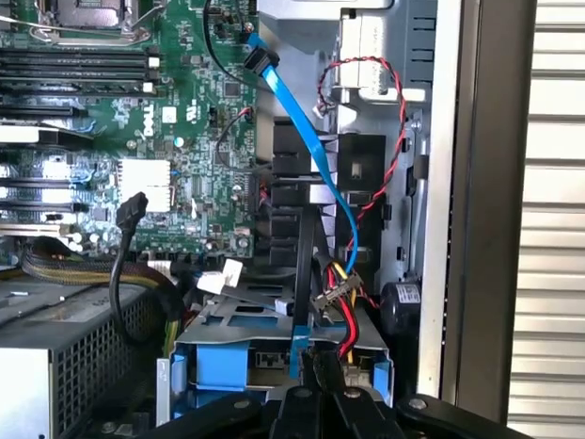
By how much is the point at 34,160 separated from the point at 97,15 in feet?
0.445

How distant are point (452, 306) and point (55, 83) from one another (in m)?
0.343

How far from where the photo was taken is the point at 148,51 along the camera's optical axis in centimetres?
29.9

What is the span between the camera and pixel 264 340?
19.8cm

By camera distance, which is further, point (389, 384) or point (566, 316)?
point (566, 316)

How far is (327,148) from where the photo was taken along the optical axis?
23.8 centimetres

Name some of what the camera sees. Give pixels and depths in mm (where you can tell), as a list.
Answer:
- blue SATA cable (304, 118)
- motherboard (177, 118): 317 mm

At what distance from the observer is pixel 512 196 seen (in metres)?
0.171

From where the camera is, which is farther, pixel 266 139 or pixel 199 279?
pixel 266 139

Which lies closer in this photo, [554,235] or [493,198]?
[493,198]

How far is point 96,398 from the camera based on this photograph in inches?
8.75

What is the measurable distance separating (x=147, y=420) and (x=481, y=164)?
0.222m

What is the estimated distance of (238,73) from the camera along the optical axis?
31.4 centimetres

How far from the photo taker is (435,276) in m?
0.172

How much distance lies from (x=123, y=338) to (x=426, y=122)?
0.234 m

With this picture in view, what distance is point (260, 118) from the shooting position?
32.2cm

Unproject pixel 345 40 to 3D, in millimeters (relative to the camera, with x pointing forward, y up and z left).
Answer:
(235, 113, -34)

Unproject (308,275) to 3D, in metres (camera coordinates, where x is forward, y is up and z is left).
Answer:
(0.177, -0.027, -0.007)
